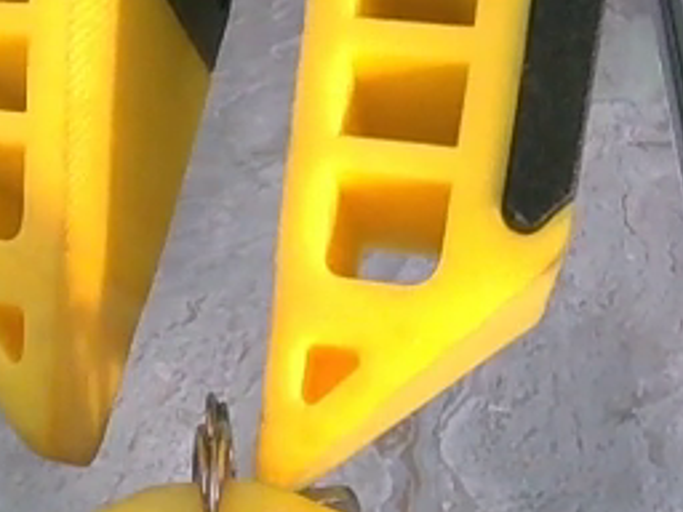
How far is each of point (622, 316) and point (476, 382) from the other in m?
0.053

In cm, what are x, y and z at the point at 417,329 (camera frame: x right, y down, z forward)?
(0.7, 0.6, 9.8)

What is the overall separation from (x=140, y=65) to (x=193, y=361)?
0.190 metres

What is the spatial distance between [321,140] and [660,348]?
0.241 metres

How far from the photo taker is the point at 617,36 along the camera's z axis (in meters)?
0.431

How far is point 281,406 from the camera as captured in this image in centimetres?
10.0

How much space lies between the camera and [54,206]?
10.1 cm

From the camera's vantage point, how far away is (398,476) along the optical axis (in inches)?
11.00

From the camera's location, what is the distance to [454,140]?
0.103m

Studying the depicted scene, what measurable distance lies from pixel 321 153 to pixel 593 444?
21.4 cm

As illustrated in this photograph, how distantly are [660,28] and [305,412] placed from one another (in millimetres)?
377

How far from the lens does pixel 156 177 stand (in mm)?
128

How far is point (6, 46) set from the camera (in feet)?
0.333

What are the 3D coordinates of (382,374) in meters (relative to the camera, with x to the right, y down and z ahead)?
(0.003, 0.011, 0.099)

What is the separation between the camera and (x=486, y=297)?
9.7 centimetres

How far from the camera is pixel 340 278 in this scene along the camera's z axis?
0.322 feet

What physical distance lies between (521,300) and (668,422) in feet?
0.708

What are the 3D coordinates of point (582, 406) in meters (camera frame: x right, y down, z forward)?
(0.064, 0.040, 0.300)
